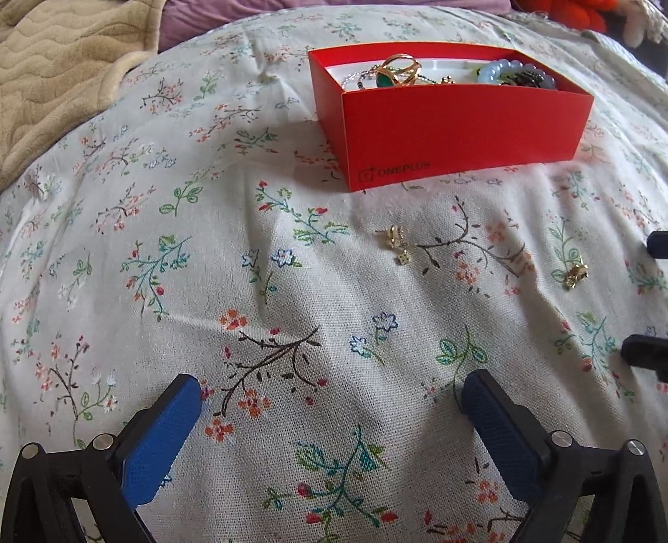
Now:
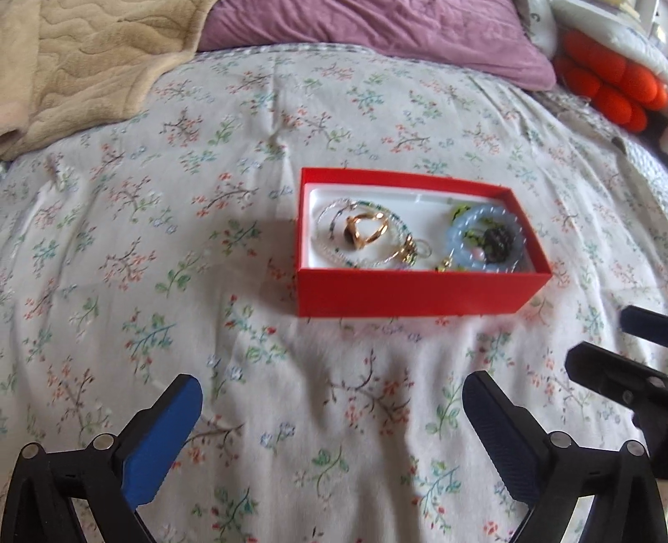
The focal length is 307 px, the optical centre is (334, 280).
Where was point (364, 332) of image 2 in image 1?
[436, 187]
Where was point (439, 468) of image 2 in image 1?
[588, 322]
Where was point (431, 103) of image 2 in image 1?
[406, 24]
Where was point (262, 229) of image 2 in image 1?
[277, 133]
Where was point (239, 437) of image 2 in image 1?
[318, 349]
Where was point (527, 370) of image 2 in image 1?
[614, 203]
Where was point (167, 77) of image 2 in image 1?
[136, 69]
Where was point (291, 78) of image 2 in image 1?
[264, 29]
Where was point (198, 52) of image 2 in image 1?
[161, 52]
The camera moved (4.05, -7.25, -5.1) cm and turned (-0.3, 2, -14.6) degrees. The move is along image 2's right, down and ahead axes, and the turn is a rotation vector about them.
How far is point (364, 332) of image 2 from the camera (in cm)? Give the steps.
Match in image 1: (436, 187)
Lens distortion: too large to triangulate
Depth by eye ~ 20.8 cm
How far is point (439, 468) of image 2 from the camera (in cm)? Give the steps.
Match in image 1: (588, 322)
Lens distortion: too large to triangulate
Depth by eye ~ 16.1 cm
